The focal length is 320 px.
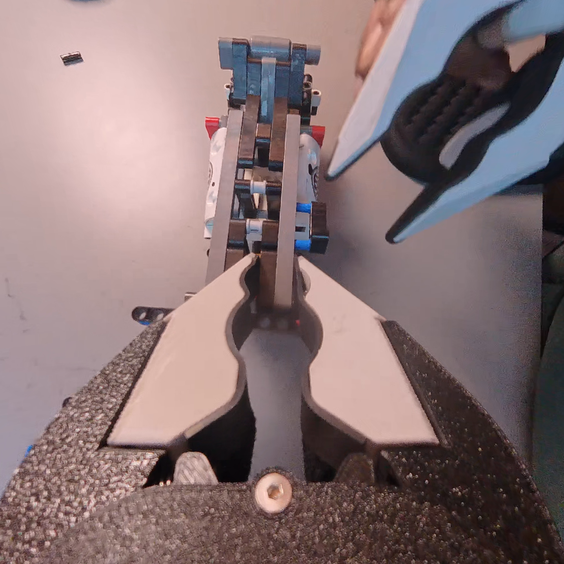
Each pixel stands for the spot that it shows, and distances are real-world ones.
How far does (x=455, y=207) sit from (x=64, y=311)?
0.225 m

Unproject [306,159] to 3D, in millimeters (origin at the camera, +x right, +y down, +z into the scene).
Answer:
(15, -72, 189)

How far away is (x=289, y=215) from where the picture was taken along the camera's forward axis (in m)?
0.155

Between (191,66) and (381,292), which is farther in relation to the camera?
(191,66)

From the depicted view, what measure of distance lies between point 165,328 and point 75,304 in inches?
5.71

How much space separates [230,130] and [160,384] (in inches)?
5.67

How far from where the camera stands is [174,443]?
0.062 meters

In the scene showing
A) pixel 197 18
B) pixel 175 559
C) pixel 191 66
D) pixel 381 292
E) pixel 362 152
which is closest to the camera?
pixel 175 559

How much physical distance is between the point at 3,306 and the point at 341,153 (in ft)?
0.712

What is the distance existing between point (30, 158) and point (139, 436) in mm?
265

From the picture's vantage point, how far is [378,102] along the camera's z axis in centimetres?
11.8

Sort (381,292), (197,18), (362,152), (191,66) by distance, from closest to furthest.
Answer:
1. (362,152)
2. (381,292)
3. (191,66)
4. (197,18)

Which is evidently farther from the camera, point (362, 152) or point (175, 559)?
point (362, 152)

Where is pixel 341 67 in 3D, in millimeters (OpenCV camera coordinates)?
(59, -210, 319)

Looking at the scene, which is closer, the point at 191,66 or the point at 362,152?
the point at 362,152

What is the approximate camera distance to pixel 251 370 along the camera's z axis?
0.198 meters

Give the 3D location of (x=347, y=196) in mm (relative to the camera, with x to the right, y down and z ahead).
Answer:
(53, -69, 260)

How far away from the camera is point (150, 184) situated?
0.242m

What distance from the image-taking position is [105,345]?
0.636 ft

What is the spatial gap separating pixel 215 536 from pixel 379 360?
0.053 meters

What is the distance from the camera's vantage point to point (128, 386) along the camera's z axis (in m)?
0.074

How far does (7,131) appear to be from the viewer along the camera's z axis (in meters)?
0.245

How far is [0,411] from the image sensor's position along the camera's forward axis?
173 millimetres
